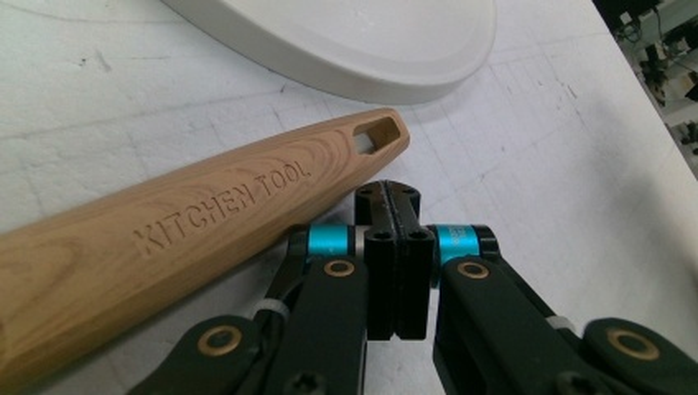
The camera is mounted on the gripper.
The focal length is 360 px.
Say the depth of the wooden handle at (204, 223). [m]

0.073 m

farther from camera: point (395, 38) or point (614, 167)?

point (614, 167)

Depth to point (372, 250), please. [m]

0.073 m

